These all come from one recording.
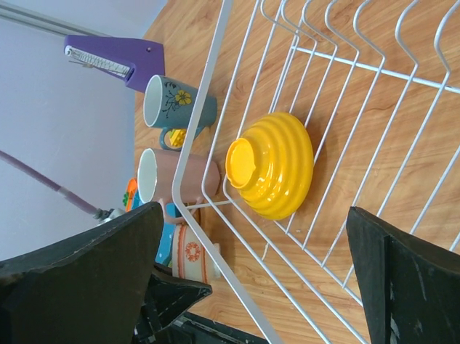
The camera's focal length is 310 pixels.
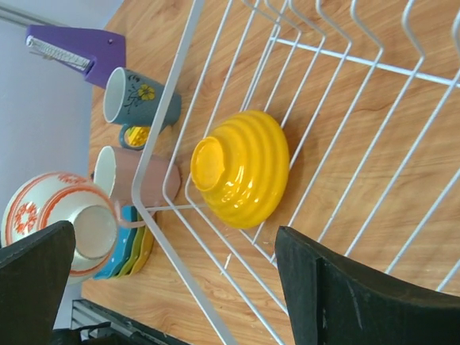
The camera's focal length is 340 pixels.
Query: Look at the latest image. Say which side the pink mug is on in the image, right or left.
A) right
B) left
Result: B)
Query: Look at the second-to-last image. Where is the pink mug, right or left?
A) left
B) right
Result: A)
